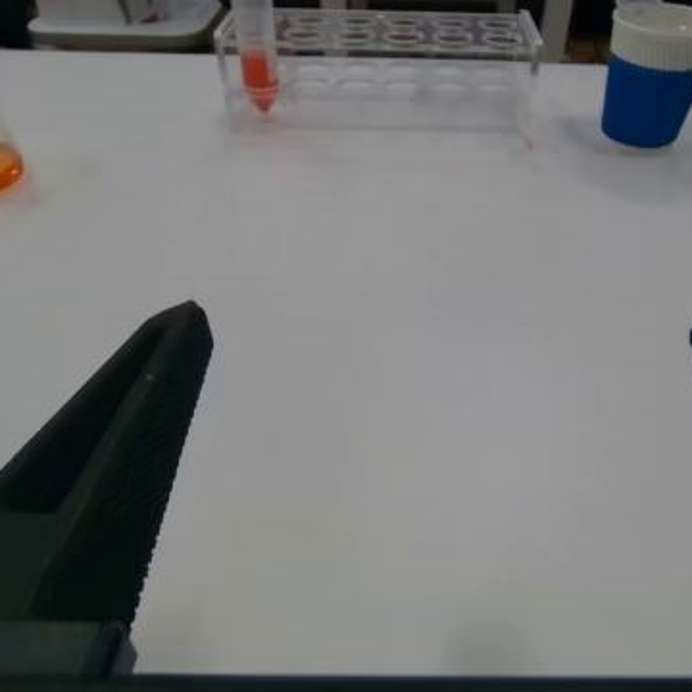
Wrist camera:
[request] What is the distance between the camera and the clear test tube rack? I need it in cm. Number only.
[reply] 48.5
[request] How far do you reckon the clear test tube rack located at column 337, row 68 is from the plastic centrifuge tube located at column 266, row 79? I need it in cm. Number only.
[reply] 5.6
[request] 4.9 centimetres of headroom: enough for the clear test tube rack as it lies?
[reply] no
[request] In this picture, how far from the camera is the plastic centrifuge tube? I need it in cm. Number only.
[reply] 47.8
